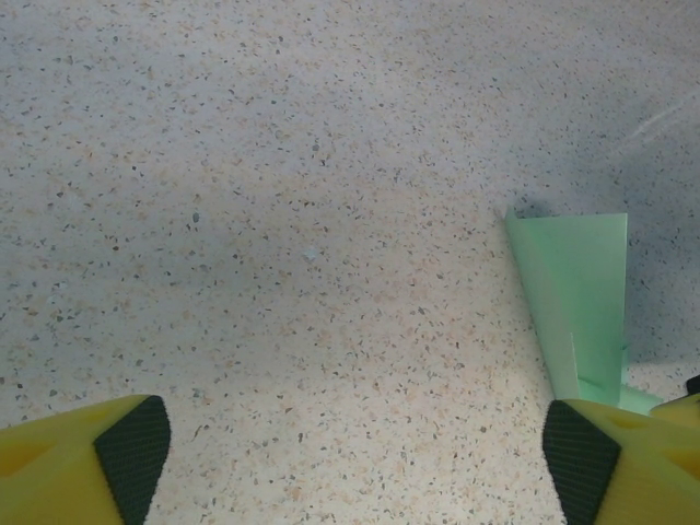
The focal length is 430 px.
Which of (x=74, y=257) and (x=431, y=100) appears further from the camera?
(x=431, y=100)

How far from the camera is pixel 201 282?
8.51 inches

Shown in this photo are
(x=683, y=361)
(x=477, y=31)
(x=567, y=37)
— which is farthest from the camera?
(x=567, y=37)

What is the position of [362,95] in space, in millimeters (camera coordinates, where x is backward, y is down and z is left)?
(-289, -113, -9)

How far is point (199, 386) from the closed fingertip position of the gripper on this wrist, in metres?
0.13

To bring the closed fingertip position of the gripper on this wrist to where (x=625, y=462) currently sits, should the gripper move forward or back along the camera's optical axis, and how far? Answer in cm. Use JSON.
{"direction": "back", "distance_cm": 2.7}

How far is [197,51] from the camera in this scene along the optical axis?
0.851ft

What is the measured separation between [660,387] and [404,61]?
29.2 cm

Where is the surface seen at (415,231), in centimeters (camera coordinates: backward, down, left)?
(-26.7, -1.9, -4.1)

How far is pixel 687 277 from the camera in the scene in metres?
0.33

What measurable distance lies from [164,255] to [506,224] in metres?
0.21

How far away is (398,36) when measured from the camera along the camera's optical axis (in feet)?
1.04

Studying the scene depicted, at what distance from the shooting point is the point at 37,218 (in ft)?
0.66

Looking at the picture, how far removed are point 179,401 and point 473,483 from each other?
0.16 metres

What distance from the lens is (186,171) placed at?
23.3cm

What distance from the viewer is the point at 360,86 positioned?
0.29 m

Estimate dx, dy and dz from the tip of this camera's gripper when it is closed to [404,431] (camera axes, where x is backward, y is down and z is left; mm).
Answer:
(-131, 55, -27)

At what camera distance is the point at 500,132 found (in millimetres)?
319

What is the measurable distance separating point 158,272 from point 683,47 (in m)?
0.56

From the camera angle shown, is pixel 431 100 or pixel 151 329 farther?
pixel 431 100

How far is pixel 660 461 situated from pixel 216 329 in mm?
186

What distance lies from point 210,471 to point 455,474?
125 millimetres

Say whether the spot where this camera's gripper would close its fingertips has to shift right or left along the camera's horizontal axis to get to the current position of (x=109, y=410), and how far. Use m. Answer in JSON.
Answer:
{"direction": "left", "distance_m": 0.047}

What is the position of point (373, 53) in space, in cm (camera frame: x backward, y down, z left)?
(-30.5, -15.0, -1.7)

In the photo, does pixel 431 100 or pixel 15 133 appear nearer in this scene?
pixel 15 133

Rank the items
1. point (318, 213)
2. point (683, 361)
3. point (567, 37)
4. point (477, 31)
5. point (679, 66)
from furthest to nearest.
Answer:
point (679, 66), point (567, 37), point (477, 31), point (683, 361), point (318, 213)

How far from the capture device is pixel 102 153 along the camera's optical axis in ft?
0.73
